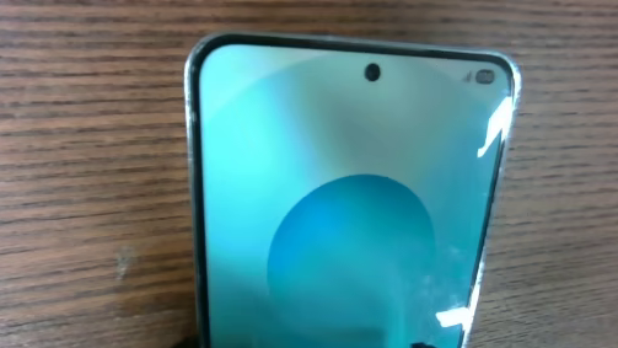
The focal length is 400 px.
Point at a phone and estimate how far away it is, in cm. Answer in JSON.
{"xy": [349, 129], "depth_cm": 8.0}
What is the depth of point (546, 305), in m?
0.127
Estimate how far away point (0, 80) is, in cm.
6.9
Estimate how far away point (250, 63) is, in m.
0.071
